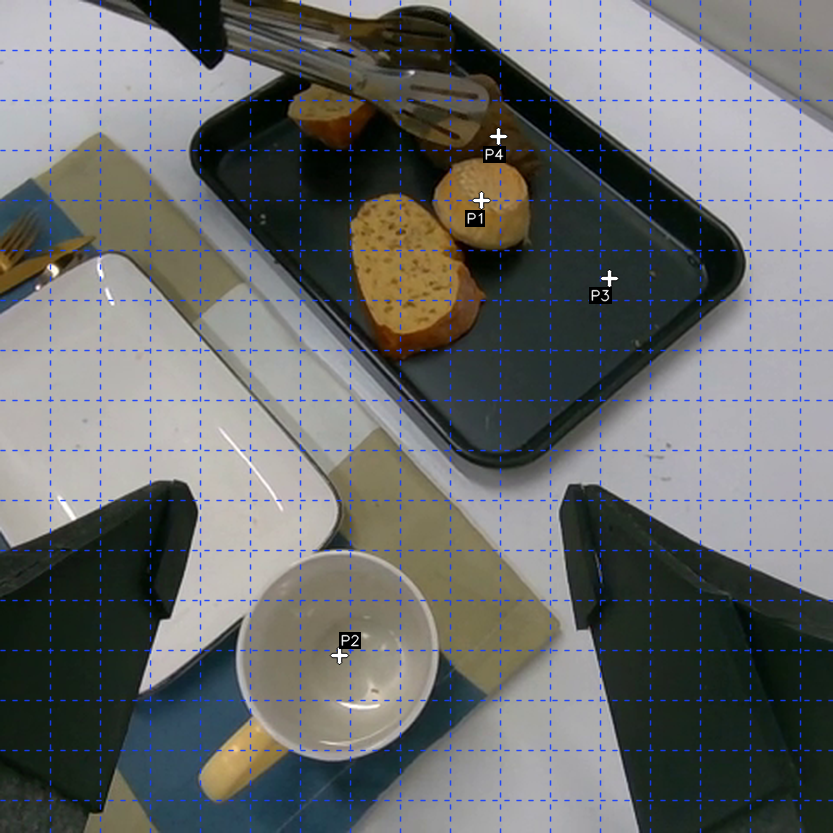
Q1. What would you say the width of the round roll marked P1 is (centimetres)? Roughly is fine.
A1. 6 centimeters

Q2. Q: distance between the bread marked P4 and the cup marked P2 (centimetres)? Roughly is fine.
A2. 35 centimeters

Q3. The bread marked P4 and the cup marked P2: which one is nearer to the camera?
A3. The cup

